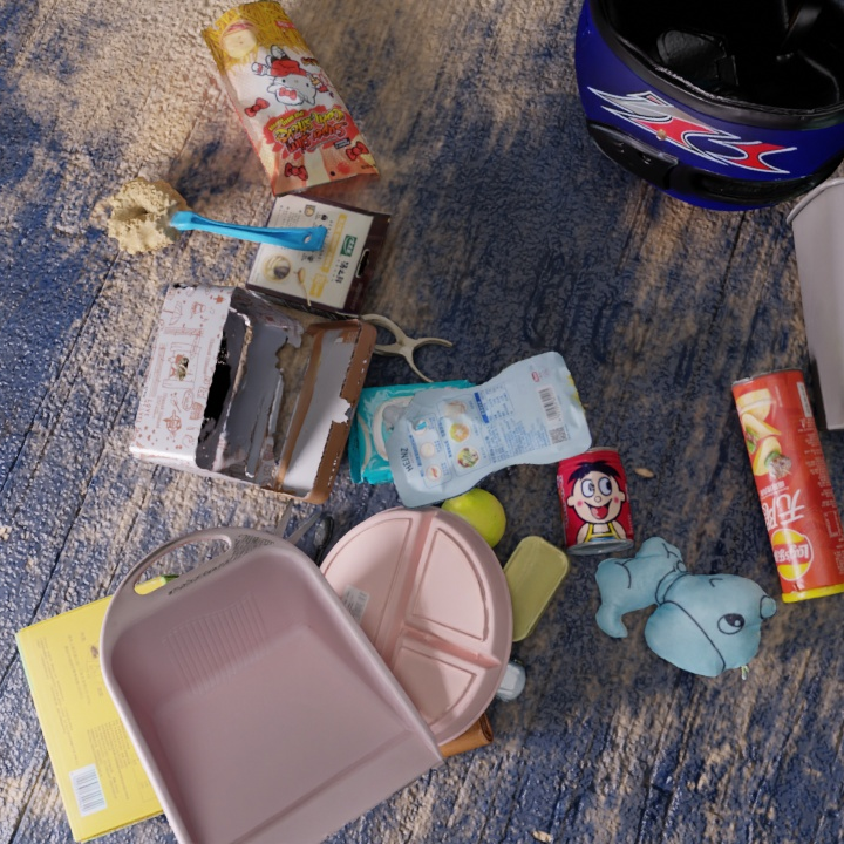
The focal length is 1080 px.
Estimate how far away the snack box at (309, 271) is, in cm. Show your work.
Opposite edges: (265, 225), (377, 259)
Actual span ≈ 11.9 cm
Apparent span = sqrt((377 - 265)^2 + (259 - 225)^2) = 117 px
Distance = focal length * actual span / apparent span = 1080 * 11.9 / 117 = 109.8 cm
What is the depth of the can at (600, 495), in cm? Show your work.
Opposite edges: (589, 450), (604, 553)
Actual span ≈ 10.0 cm
Apparent span = sqrt((604 - 589)^2 + (553 - 450)^2) = 104 px
Distance = focal length * actual span / apparent span = 1080 * 10.0 / 104 = 103.8 cm
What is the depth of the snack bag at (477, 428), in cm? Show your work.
Opposite edges: (388, 460), (578, 395)
Actual span ≈ 19.0 cm
Apparent span = sqrt((578 - 388)^2 + (460 - 395)^2) = 201 px
Distance = focal length * actual span / apparent span = 1080 * 19.0 / 201 = 102.1 cm
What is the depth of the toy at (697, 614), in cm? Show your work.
Opposite edges: (596, 570), (759, 646)
Actual span ≈ 17.1 cm
Apparent span = sqrt((759 - 596)^2 + (646 - 570)^2) = 180 px
Distance = focal length * actual span / apparent span = 1080 * 17.1 / 180 = 102.6 cm
